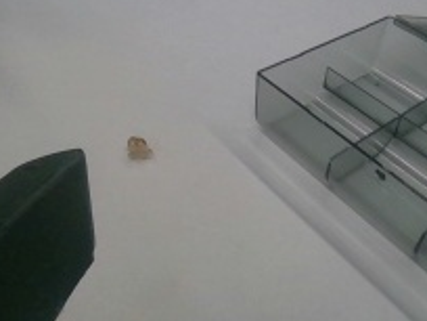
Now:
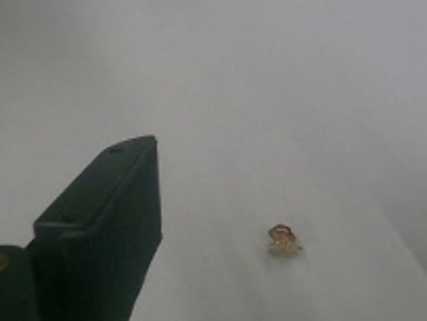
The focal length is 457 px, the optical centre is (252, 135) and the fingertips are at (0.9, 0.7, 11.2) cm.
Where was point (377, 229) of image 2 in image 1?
[205, 139]
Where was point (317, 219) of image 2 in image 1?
[163, 137]
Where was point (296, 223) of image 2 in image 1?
[147, 137]
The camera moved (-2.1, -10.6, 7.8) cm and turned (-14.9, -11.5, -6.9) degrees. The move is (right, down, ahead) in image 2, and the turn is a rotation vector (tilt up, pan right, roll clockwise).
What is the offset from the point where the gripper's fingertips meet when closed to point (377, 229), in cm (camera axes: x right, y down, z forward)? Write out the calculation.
Match in image 1: (205, 139)
Lens distortion: small
Without the rotation = (205, 139) rotated by (14.9, 11.5, 6.9) degrees = (305, 17)
Disparity in y = 17 - 229 = -212 px
Pixels from centre = 17 - 135 = -118 px
Depth = (focal length × move down - pixels from centre × move ahead) / disparity = (457 × (-10.6) - (-118) × 7.8) / (-212) = (-4844.2 - (-920.4)) / (-212) = -3923.8 / (-212) = 18.5 cm
Right of the camera = (x - centre x) × depth / focal length = (377 - 252) × 18.5 / 457 = 5.1 cm
Down from the camera = (y - centre y) × depth / focal length = (229 - 135) × 18.5 / 457 = 3.8 cm
Offset = (right, down, depth) - fingertips = (5.1, 3.8, 18.5) - (0.9, 0.7, 11.2) = (4.2, 3.1, 7.3) cm
Would the fingertips close on that exact spot? no
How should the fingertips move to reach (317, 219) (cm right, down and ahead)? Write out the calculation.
Match in image 1: (163, 137)
Lens distortion: small
Without the rotation = (163, 137) rotated by (14.9, 11.5, 6.9) degrees = (262, 11)
Disparity in y = 11 - 219 = -208 px
Pixels from centre = 11 - 135 = -124 px
Depth = (focal length × move down - pixels from centre × move ahead) / disparity = (457 × (-10.6) - (-124) × 7.8) / (-208) = (-4844.2 - (-967.2)) / (-208) = -3877 / (-208) = 18.6 cm
Right of the camera = (x - centre x) × depth / focal length = (317 - 252) × 18.6 / 457 = 2.6 cm
Down from the camera = (y - centre y) × depth / focal length = (219 - 135) × 18.6 / 457 = 3.4 cm
Offset = (right, down, depth) - fingertips = (2.6, 3.4, 18.6) - (0.9, 0.7, 11.2) = (1.7, 2.7, 7.4) cm
Would the fingertips close on that exact spot? no
